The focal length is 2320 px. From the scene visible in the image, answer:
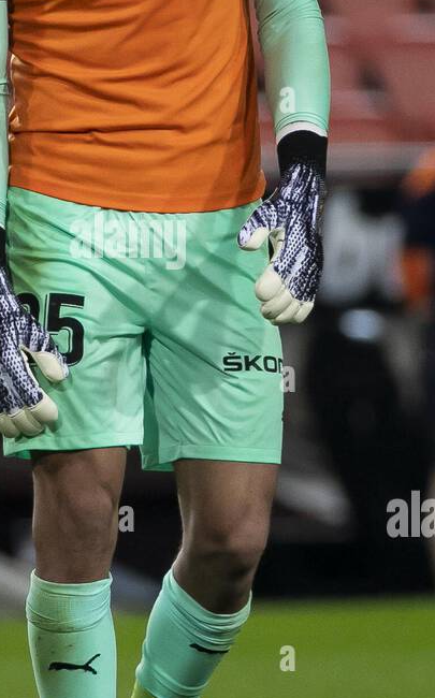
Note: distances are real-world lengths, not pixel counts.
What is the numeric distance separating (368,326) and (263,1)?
220 inches

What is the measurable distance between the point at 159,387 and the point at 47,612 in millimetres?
407

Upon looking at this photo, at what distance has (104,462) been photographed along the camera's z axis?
3.62 metres

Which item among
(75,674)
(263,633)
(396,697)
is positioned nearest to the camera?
(75,674)

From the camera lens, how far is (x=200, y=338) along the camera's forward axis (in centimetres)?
373

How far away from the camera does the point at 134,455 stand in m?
8.83

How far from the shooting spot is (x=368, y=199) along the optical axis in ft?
30.4

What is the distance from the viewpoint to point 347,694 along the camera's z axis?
676 centimetres

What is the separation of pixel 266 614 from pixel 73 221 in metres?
5.77

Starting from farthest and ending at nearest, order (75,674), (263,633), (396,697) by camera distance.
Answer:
1. (263,633)
2. (396,697)
3. (75,674)

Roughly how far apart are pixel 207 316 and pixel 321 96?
41 cm

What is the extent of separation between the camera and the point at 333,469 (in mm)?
9266

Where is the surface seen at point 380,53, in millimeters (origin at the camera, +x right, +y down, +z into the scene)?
(835, -1513, 11890)

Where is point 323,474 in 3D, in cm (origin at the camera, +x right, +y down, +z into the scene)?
(42, 50, 929)

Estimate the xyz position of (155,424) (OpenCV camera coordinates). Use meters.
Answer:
(-0.10, 0.12, 3.79)

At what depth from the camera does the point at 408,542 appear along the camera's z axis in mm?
9458

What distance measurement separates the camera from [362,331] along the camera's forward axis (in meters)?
9.33

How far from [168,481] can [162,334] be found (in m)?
5.51

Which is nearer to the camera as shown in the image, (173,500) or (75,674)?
(75,674)

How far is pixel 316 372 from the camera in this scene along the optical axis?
932 centimetres

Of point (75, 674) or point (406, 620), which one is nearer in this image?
point (75, 674)

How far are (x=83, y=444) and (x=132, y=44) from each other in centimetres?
65

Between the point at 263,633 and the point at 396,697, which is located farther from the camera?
the point at 263,633
